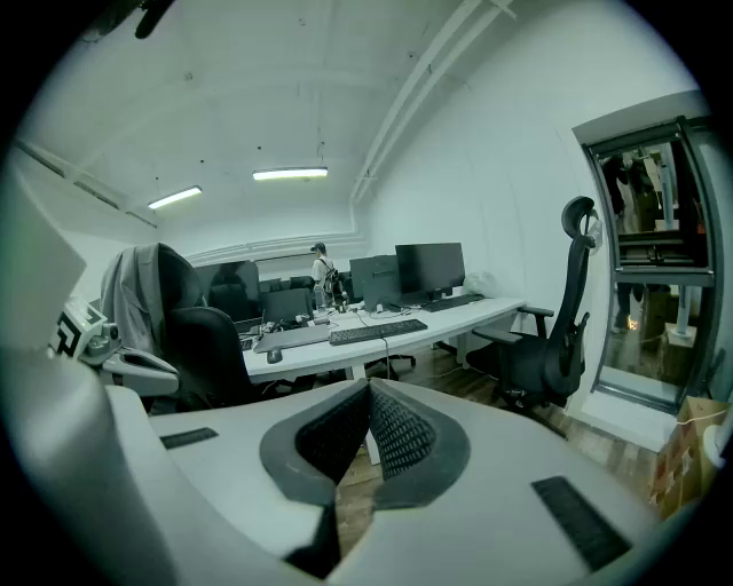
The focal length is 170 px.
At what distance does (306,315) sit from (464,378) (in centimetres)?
149.6

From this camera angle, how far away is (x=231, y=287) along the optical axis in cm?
84.9

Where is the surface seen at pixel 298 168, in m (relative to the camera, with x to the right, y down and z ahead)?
(-1.118, -1.970, 2.288)

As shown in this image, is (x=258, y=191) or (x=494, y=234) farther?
(x=258, y=191)

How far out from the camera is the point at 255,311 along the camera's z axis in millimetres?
922

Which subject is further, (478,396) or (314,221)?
(314,221)

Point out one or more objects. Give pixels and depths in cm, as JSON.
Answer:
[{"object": "keyboard", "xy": [378, 330], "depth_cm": 78.1}]

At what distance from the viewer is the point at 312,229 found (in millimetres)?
3513

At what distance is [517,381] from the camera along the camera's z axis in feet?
1.92

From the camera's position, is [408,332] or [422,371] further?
[422,371]

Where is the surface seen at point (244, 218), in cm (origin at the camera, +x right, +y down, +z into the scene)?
(-259.5, -156.2, 299.0)

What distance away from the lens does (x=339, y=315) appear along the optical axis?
1242 mm

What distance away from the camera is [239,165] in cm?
237.6

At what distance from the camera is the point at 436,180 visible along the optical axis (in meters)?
1.74

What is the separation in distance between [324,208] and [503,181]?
10.970 ft

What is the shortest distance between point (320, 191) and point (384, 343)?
377.2 cm

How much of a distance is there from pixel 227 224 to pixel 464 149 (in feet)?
13.83

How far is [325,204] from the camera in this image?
3.48 metres
